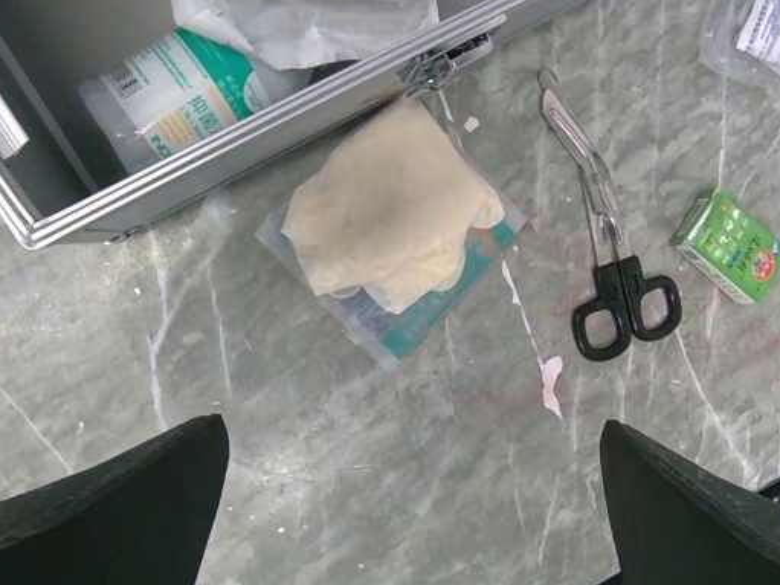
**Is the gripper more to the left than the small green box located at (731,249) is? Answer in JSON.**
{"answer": true}

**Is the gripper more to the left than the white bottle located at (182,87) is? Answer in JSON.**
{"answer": false}

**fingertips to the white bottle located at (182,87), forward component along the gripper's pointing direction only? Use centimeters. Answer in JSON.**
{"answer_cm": 13}

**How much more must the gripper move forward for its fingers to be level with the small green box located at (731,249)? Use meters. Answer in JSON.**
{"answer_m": 0.17}

